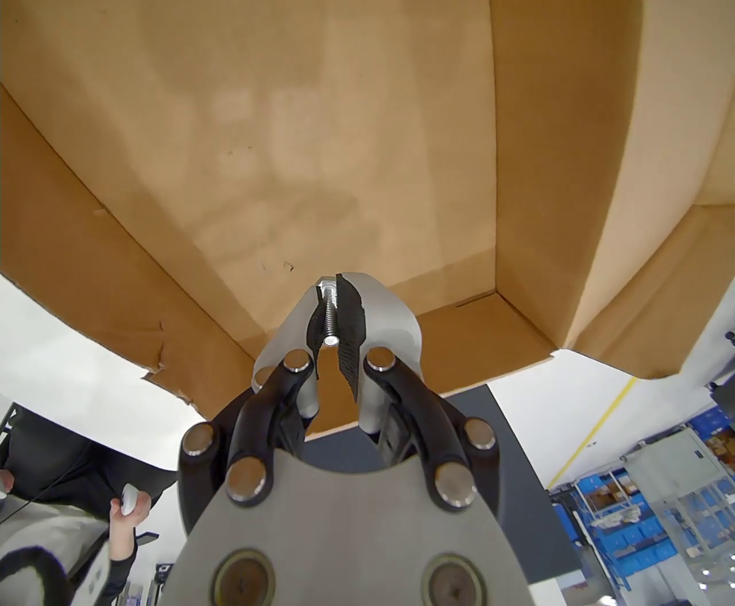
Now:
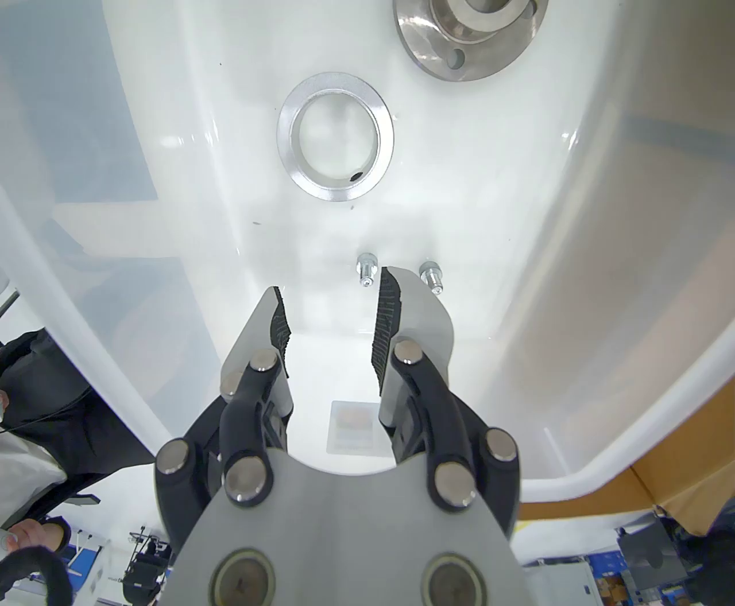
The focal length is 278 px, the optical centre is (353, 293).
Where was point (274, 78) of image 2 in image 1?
out of view
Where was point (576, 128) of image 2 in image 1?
out of view
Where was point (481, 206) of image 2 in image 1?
out of view
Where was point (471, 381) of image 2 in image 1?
hidden
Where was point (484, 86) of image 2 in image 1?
out of view
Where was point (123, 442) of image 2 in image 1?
[138, 477]
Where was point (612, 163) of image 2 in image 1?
out of view
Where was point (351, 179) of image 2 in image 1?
out of view
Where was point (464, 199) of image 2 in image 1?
out of view
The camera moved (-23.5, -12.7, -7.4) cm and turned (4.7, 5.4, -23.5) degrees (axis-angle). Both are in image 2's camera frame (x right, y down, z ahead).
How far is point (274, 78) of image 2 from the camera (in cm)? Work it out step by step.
Same point in image 1: out of view, so can't triangulate
Estimated depth ~ 11.4 cm
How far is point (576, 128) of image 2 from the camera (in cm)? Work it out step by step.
Same point in image 1: out of view, so can't triangulate
Estimated depth ~ 11.6 cm
